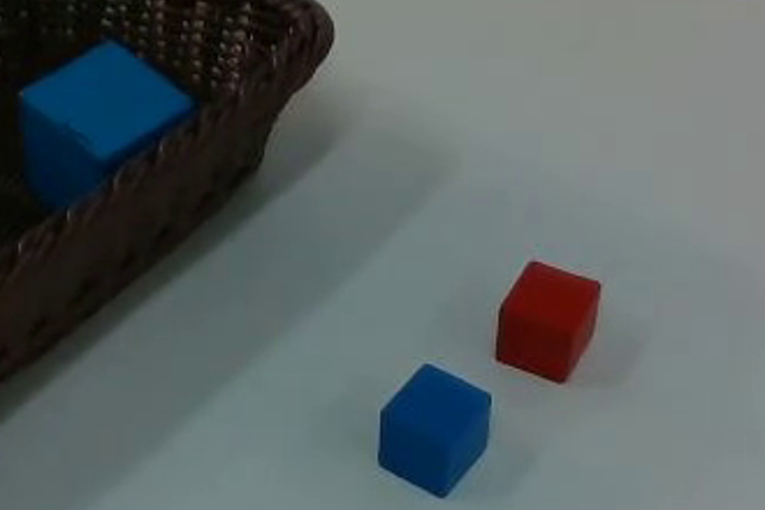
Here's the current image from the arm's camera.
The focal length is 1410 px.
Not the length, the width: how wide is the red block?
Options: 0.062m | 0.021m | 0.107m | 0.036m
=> 0.036m
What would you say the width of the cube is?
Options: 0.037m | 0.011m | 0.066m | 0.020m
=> 0.066m
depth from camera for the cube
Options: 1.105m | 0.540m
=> 0.540m
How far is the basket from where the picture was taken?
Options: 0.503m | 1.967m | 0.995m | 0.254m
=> 0.503m
